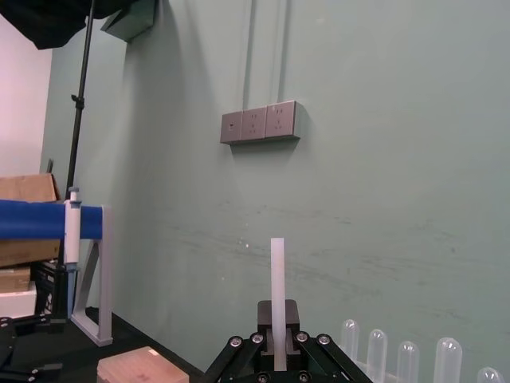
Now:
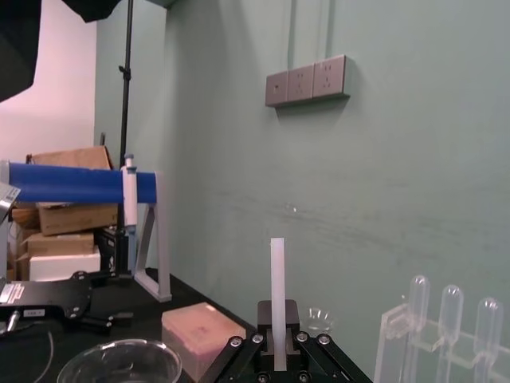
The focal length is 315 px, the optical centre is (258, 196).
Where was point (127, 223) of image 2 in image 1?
[66, 261]
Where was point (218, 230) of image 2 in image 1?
[169, 265]
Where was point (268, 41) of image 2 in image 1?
[224, 82]
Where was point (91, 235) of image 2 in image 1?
[27, 270]
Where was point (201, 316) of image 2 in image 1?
[142, 362]
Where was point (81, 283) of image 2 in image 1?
[4, 331]
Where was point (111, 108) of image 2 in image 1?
[62, 135]
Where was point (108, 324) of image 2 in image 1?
[31, 378]
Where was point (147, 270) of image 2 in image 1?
[87, 309]
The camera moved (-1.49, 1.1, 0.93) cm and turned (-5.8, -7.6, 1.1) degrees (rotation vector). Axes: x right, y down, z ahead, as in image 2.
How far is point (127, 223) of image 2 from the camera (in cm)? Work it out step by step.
Match in image 1: (66, 261)
Lens distortion: small
Corrected for the turn = (66, 261) rotated by (5.8, 7.6, -1.1) degrees = (123, 228)
Shift in y = 228 − 223 = 5 px, too small to triangulate
Depth ≈ 62.8 cm
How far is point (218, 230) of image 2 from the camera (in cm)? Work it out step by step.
Match in image 1: (169, 265)
Lens distortion: small
Corrected for the turn = (169, 265) rotated by (5.8, 7.6, -1.1) degrees = (215, 232)
Shift in x = 215 − 218 = -3 px, too small to triangulate
Depth ≈ 115.8 cm
